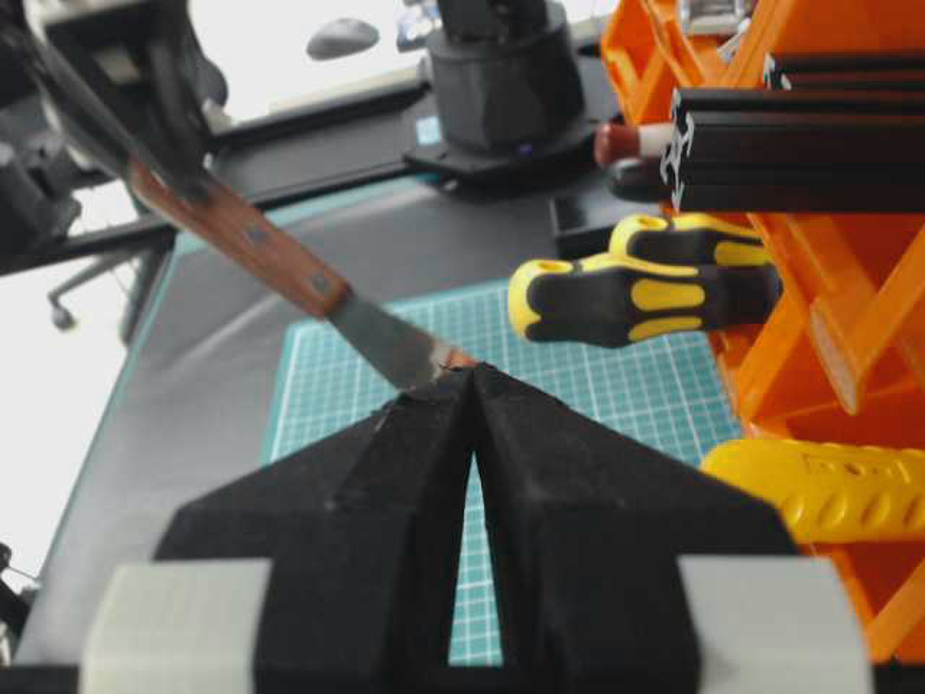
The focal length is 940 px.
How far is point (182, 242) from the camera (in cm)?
77.4
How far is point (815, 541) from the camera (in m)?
0.244
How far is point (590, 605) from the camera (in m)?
0.067
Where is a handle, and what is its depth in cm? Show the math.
Position in the image: (604, 300)
Endpoints: (644, 262), (644, 339)
Span in pixels = 339 − 262 = 77 px
True span ≈ 2.5 cm
Depth = focal length × true span / span in pixels = 940 × 2.5 / 77 = 30.5 cm
